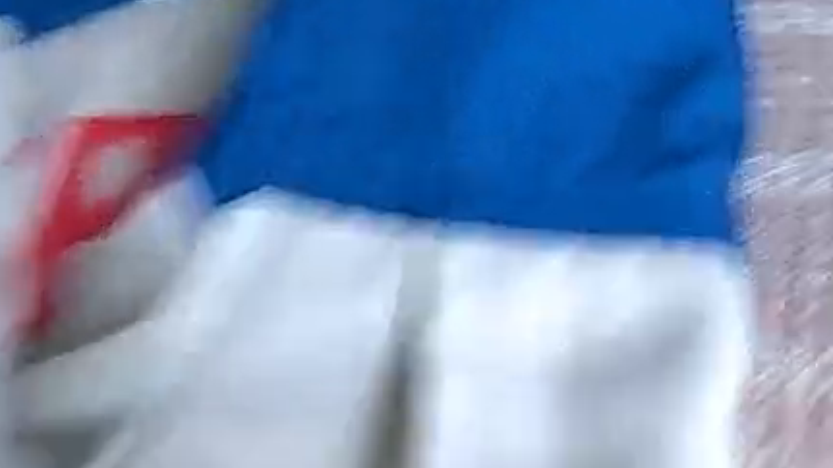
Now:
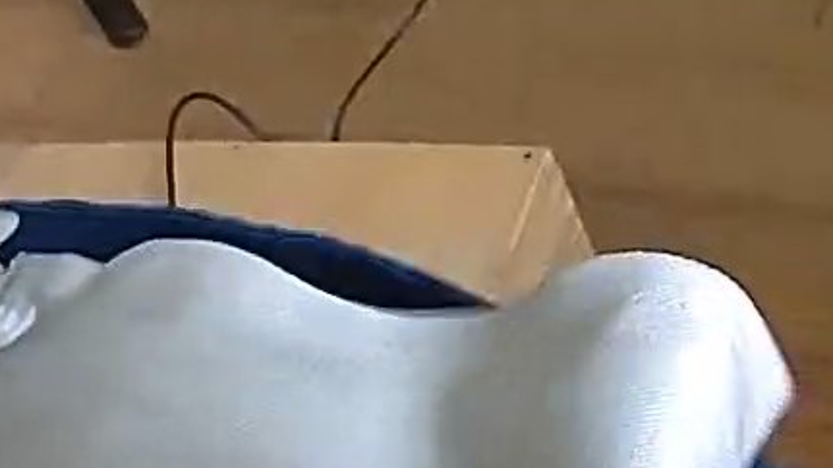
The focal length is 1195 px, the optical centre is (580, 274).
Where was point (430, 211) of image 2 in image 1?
out of view
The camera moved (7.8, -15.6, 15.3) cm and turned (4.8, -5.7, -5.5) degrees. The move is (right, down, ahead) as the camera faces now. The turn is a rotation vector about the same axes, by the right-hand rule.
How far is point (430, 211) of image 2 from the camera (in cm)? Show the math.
Same point in image 1: out of view, so can't triangulate
Depth by eye ≈ 49.1 cm
